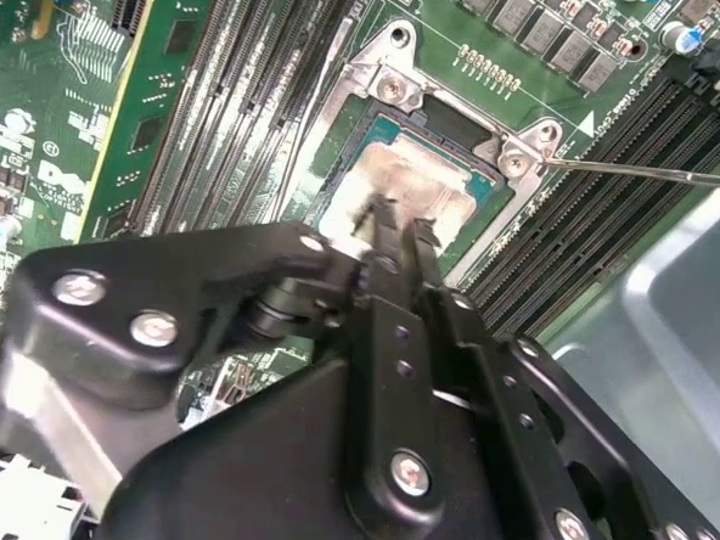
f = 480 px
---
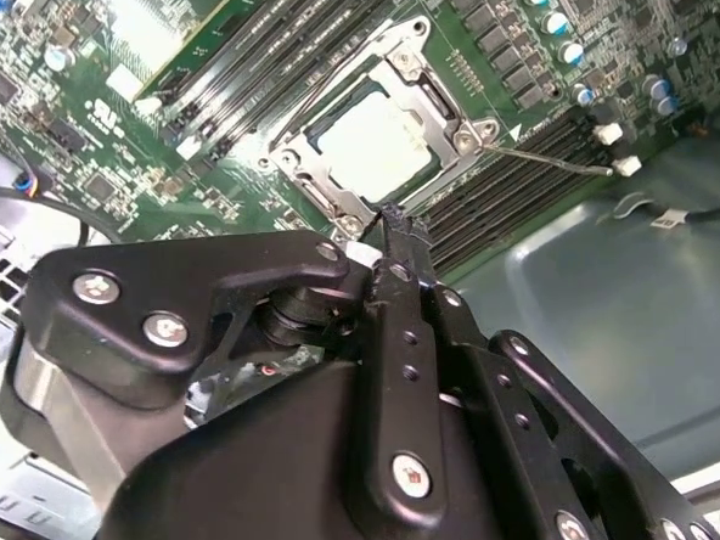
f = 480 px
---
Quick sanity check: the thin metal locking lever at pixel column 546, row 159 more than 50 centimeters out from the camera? no
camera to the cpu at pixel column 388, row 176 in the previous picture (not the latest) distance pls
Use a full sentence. From the lens, the cpu at pixel column 388, row 176 in the previous picture (not the latest) is about 15.6 centimeters away.
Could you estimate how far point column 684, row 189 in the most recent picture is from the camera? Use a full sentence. The estimated depth of point column 684, row 189 in the most recent picture from the camera is 20.9 centimeters.
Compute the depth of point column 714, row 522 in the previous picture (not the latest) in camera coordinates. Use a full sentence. The distance between the lens and point column 714, row 522 in the previous picture (not the latest) is 12.4 centimeters.
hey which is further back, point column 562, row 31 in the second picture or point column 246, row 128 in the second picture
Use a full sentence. Comparing point column 562, row 31 in the second picture with point column 246, row 128 in the second picture, the object at greater depth is point column 246, row 128 in the second picture.
